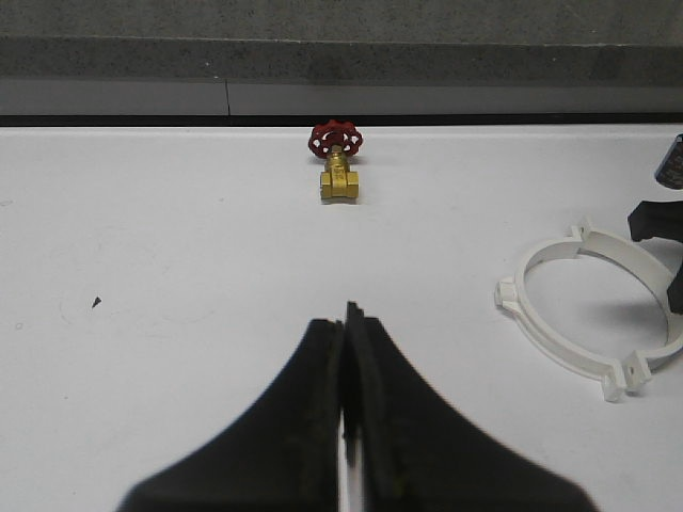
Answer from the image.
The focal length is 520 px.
| the red handwheel @ (x=320, y=142) range from camera | 0.503 m. |
| pixel (x=220, y=77) vs pixel (x=22, y=403) nearer camera | Pixel (x=22, y=403). |
| farther from camera (pixel (x=624, y=253) vs pixel (x=598, y=481)) | Pixel (x=624, y=253). |
